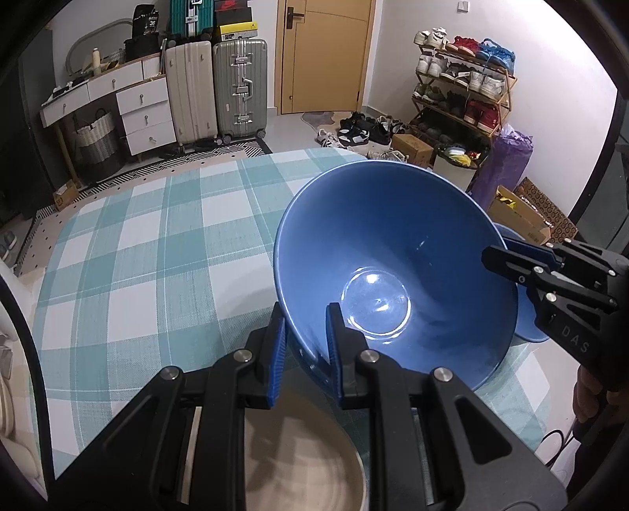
Q1. From where the camera stands, is point (335,83) or the checked bench at (138,256) closer? Answer in a sentence.
A1. The checked bench at (138,256) is nearer the lens.

Q2. How far off is the large blue bowl at (393,275) from whoever took this picture? Roughly is fine. Tell me briefly.
A2. Approximately 22 centimeters.

Q3. If I'm looking through this camera, how far away is point (322,70)? Roughly is fine. Tell me briefly.
A3. Looks like 219 centimeters.

